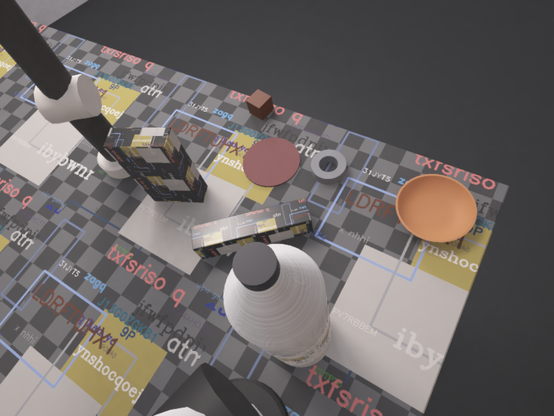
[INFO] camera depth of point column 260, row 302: 26.2 cm
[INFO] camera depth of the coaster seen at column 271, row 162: 65.0 cm
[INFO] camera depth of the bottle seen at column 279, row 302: 26.4 cm
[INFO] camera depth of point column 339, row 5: 195.2 cm
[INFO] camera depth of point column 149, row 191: 62.0 cm
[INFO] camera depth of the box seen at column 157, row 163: 53.5 cm
